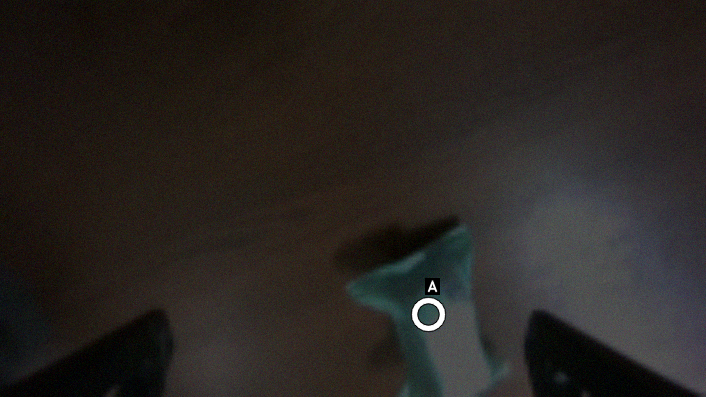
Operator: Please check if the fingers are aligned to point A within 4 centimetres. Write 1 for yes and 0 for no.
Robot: 0
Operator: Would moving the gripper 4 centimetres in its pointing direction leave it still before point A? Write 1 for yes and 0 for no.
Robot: 1
